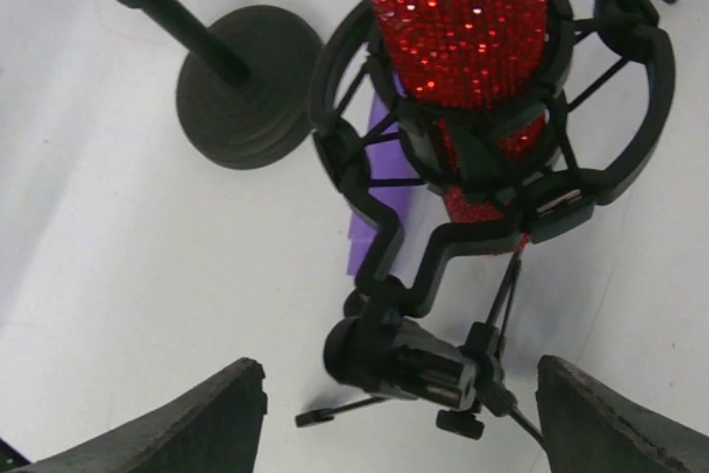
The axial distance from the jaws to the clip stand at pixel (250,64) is twenty-seven centimetres.
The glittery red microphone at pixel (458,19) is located eight centimetres from the end effector's fingertips.
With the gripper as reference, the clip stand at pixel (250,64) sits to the left.
